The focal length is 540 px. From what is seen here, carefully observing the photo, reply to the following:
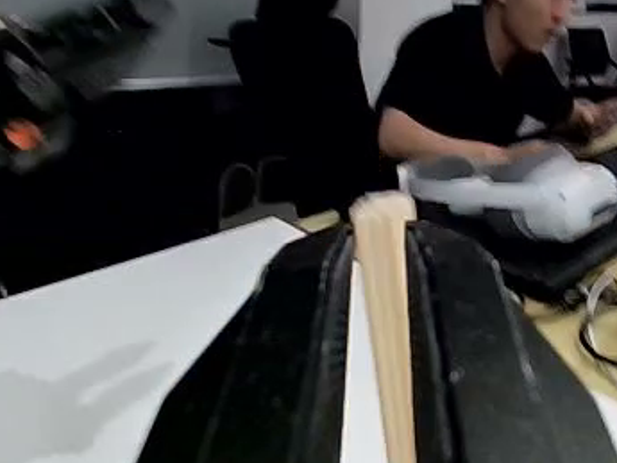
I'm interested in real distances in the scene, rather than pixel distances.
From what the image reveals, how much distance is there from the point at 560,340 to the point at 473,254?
51.3 cm

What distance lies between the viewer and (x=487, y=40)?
1.08 m

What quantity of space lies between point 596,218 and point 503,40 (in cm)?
58.5

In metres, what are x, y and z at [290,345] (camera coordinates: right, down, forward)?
(-0.002, 0.013, 0.065)

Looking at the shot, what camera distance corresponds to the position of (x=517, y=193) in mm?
625

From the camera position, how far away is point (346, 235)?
0.09 metres

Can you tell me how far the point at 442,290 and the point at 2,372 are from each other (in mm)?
511

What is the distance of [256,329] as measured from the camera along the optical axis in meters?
0.07

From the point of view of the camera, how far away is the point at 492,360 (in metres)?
0.06

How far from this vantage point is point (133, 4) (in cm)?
29.2

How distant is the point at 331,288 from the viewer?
0.243 ft

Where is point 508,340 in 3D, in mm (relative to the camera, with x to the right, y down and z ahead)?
(24, 13, 62)

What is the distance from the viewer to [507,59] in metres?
1.09

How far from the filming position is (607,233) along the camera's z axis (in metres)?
0.69

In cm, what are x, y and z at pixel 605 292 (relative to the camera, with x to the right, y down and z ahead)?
(34.1, 7.1, 59.2)

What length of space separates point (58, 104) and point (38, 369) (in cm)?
29.6
